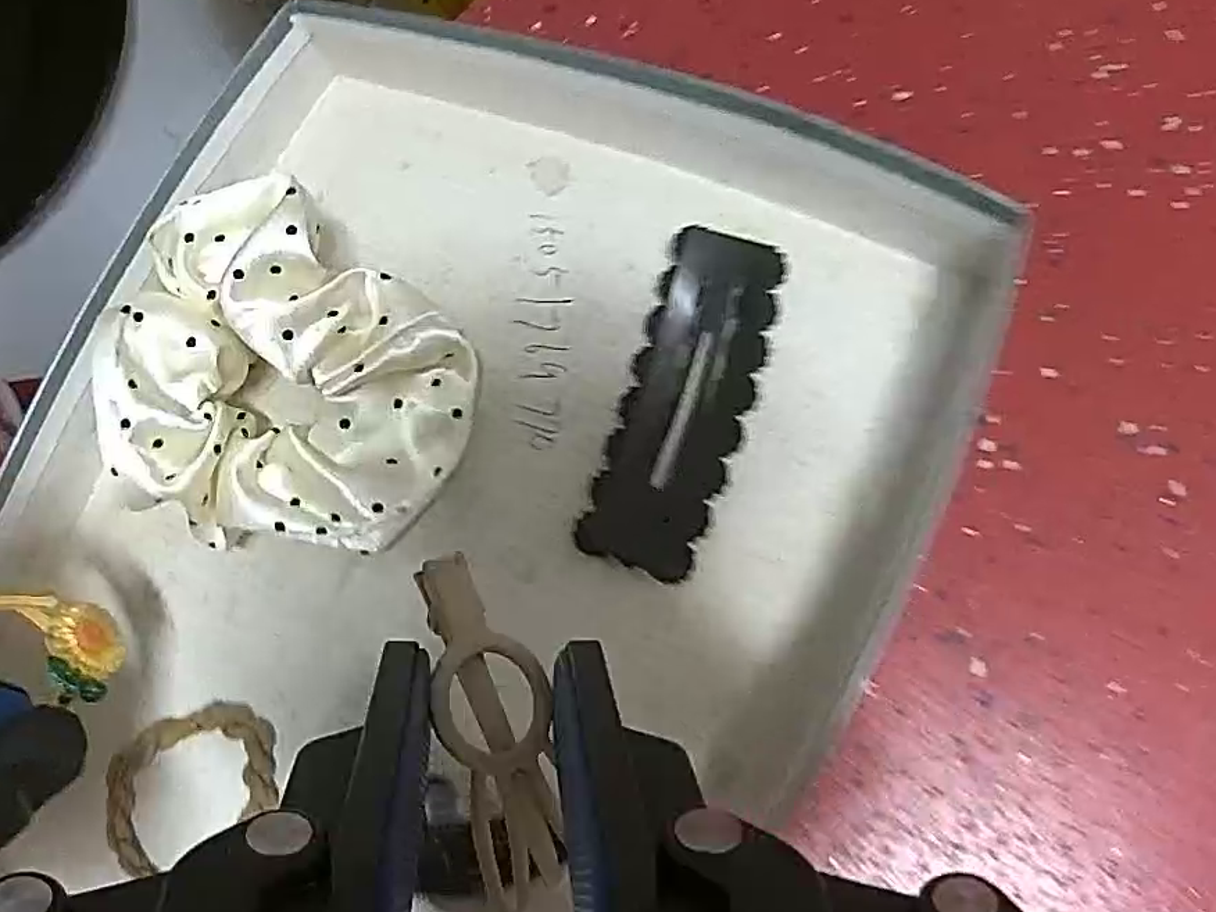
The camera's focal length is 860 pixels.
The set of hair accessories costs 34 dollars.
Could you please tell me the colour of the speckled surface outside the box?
It is red with pale and dark flecks.
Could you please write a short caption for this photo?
A gripper reaches into a shallow box holding several hair accessories.
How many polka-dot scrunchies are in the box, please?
Just one.
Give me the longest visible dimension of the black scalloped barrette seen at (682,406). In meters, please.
0.080 m
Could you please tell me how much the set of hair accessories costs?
34 dollars.
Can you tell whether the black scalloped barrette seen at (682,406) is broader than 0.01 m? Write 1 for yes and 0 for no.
1
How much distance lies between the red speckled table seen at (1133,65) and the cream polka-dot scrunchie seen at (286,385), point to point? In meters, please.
0.264 m
